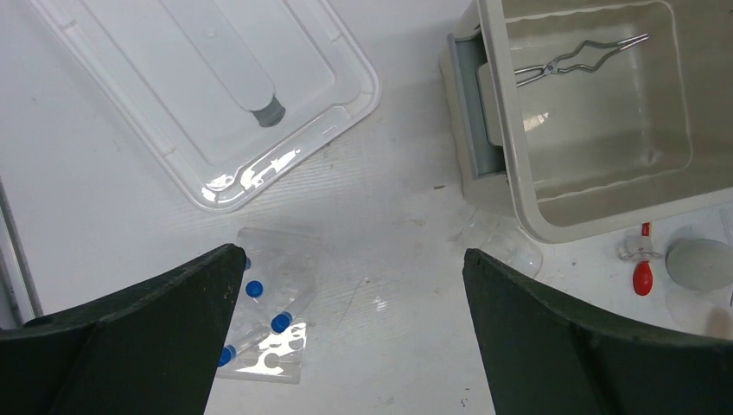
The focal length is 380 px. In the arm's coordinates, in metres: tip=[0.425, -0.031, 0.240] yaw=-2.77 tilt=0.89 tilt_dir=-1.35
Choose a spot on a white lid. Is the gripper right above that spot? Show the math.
White lid: at (202, 65)
Where the gripper would land: (319, 227)
Gap right in the picture ≈ -0.111 m
Gap up in the picture ≈ 0.154 m
Picture right, in the arm's axes = (cos(yaw), sin(yaw)) = (cos(-2.77), sin(-2.77)) = (-0.932, -0.363)
Picture up, in the arm's axes = (-sin(yaw), cos(yaw)) = (0.363, -0.932)
Move = gap right * picture right + gap up * picture up = -0.111 * (-0.932, -0.363) + 0.154 * (0.363, -0.932) = (0.159, -0.103) m
New position = tip + move = (0.425, -0.031) + (0.159, -0.103) = (0.584, -0.134) m
Length of the move = sqrt(0.159^2 + (-0.103)^2) = 0.189 m
Lined up (within 0.02 m)? 0.189 >= 0.02, so no
